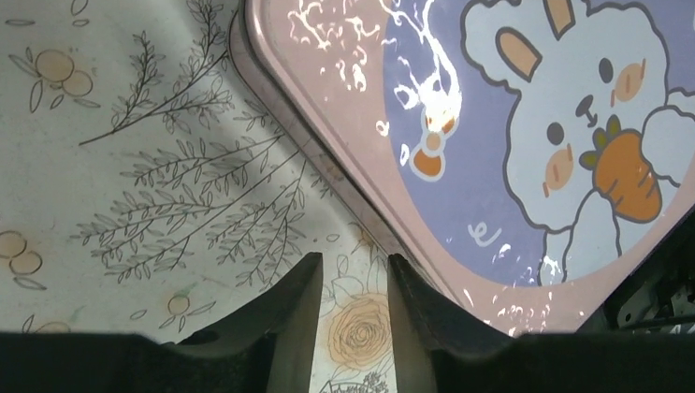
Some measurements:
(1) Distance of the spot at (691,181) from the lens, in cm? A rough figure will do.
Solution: 18 centimetres
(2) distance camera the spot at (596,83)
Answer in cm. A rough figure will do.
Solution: 15 centimetres
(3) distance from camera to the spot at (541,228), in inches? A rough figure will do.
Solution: 6 inches
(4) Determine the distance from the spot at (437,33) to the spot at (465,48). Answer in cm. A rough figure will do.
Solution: 1 centimetre
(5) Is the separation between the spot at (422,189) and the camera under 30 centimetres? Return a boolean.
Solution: true
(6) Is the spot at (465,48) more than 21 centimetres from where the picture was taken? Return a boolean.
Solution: false
